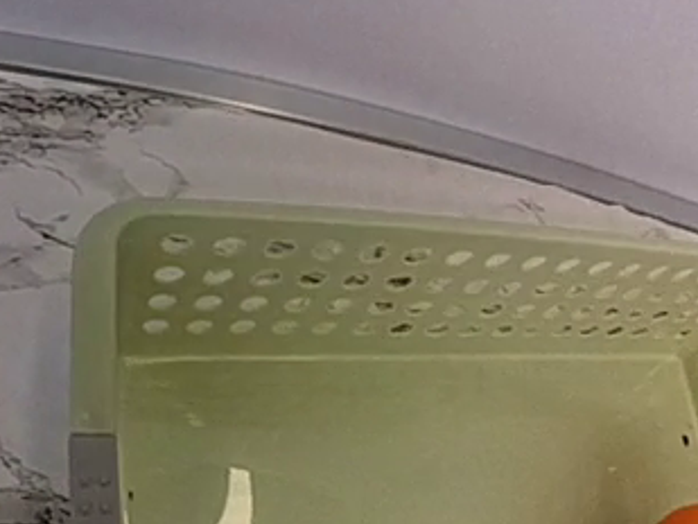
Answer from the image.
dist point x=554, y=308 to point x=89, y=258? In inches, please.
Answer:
Approx. 7.0 inches.
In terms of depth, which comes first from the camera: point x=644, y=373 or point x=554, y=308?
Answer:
Point x=554, y=308.
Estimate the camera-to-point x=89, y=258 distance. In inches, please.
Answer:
Approx. 7.2 inches.
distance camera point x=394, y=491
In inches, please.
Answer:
Approx. 10.5 inches.
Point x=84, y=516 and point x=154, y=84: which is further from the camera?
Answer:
Point x=154, y=84.
